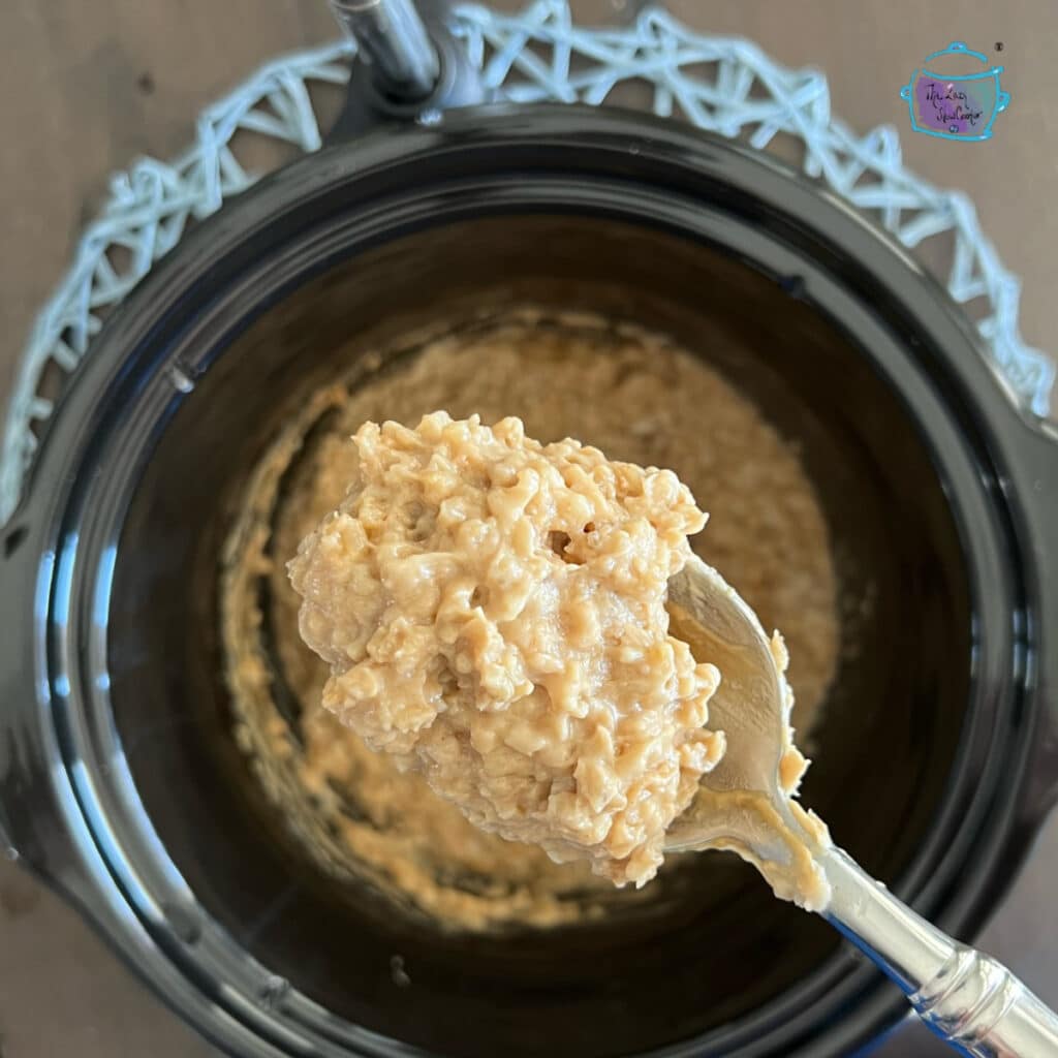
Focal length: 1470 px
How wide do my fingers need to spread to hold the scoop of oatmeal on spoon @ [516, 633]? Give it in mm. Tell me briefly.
About 55 millimetres across.
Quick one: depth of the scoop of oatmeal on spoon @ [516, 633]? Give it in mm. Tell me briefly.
Estimated at 197 millimetres.
